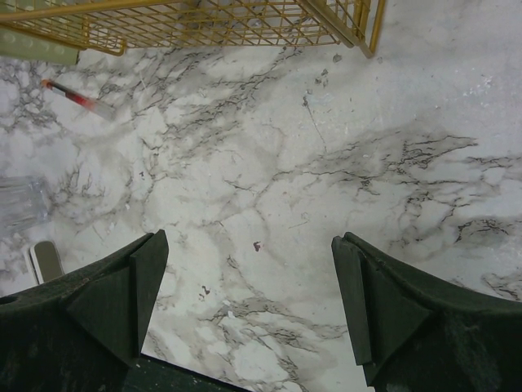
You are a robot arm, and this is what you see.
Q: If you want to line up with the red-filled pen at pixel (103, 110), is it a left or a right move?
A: Left
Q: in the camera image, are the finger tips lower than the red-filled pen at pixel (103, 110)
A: Yes
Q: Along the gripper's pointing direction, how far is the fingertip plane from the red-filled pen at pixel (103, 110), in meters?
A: Approx. 0.212 meters
